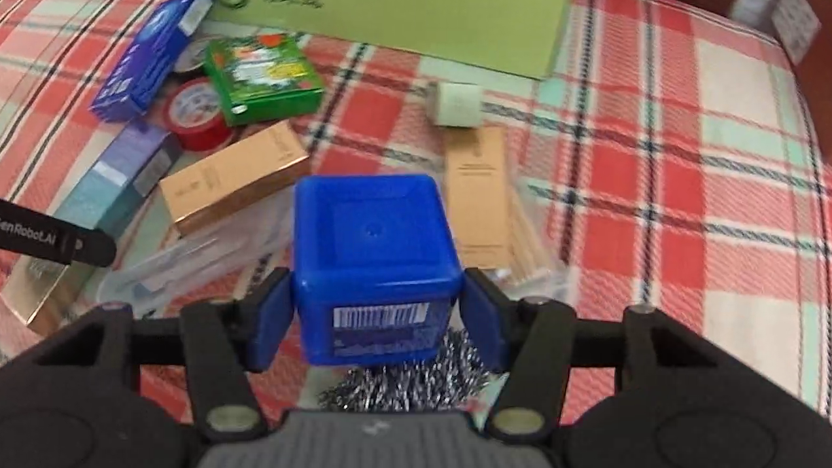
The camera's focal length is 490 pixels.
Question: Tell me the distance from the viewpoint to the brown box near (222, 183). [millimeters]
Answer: Approximately 249 mm.

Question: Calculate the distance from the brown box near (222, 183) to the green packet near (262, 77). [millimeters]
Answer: My estimate is 72 mm.

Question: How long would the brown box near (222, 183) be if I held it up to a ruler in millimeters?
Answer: Around 80 mm, longest side.

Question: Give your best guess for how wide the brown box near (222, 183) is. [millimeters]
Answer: About 34 mm.

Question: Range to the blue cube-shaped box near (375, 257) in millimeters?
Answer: The blue cube-shaped box near (375, 257) sits about 124 mm away.

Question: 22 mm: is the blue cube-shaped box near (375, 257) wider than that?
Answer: Yes

